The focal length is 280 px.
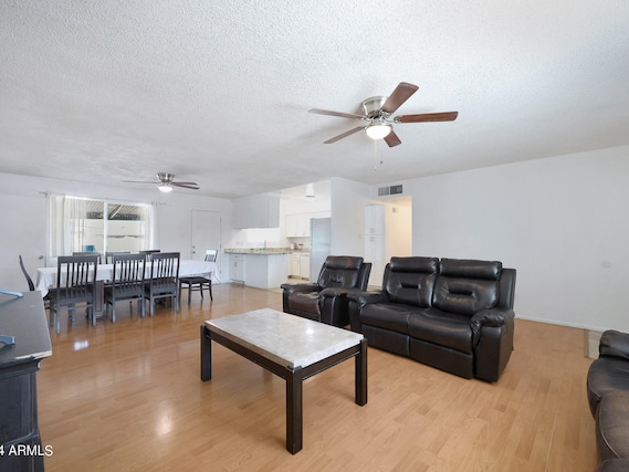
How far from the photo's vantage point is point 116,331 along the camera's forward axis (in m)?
3.68

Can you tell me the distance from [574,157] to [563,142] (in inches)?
27.1

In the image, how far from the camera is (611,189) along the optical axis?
138 inches

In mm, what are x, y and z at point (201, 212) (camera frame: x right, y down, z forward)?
(-3002, -623, 7684)

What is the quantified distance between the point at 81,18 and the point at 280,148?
2318 mm

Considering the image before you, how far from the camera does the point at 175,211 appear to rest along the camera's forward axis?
7.20m

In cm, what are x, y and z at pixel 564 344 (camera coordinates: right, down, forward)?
(289, 125, 311)

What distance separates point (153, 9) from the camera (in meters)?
1.54

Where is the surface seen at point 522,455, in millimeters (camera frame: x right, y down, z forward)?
(1155, 1220, 1502)

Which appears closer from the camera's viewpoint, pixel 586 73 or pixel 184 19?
pixel 184 19

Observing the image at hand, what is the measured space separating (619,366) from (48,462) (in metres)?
3.27

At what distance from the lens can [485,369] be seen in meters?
2.25

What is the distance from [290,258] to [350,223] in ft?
10.8

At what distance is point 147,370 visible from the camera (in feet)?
8.49

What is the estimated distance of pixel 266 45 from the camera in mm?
1783

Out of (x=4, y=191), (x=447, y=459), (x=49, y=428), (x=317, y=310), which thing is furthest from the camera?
(x=4, y=191)

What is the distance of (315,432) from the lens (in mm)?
1738

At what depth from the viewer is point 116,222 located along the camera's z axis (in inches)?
255

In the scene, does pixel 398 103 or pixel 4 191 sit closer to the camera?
pixel 398 103

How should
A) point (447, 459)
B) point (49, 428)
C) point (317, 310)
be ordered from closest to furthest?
point (447, 459), point (49, 428), point (317, 310)

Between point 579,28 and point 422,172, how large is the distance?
3.45 meters

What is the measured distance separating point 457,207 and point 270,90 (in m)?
3.97
